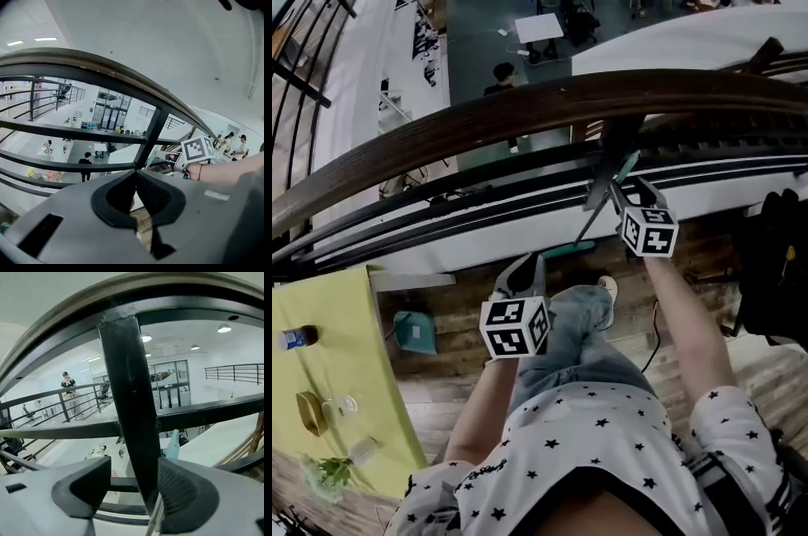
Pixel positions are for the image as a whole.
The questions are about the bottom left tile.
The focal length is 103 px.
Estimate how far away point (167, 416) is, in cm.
15.5
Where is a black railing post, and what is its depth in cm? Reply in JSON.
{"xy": [131, 394], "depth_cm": 14.8}
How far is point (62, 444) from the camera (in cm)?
157.7
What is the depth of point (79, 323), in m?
0.120
